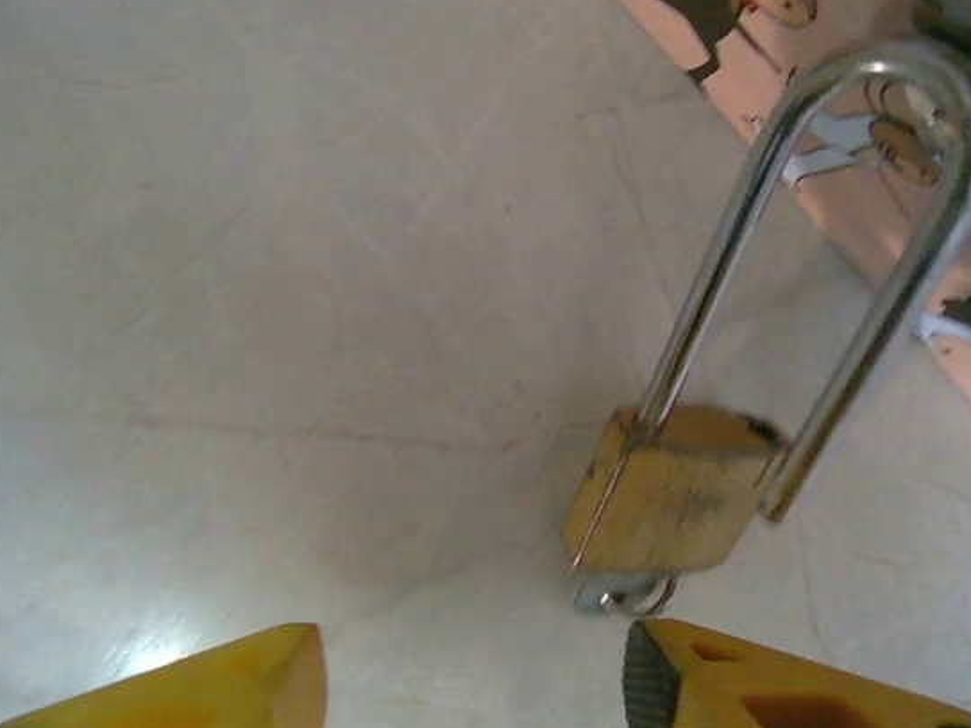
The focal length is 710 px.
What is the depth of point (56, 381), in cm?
11.7
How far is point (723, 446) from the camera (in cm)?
10.4
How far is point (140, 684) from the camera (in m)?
0.073
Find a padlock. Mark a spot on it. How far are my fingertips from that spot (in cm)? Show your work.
Where the fingertips would meet: pixel (476, 660), depth: about 9.3 cm
Padlock: pixel (678, 478), depth: about 10.3 cm
Ahead = object depth - fingertip depth = 10.3 - 9.3 = 1.0 cm
Right of the fingertips: about 3.0 cm
Down from the fingertips: about -2.3 cm
Total distance = sqrt(ahead^2 + right^2 + down^2) = sqrt(1.0^2 + 3.0^2 + (-2.3)^2) = 3.9 cm
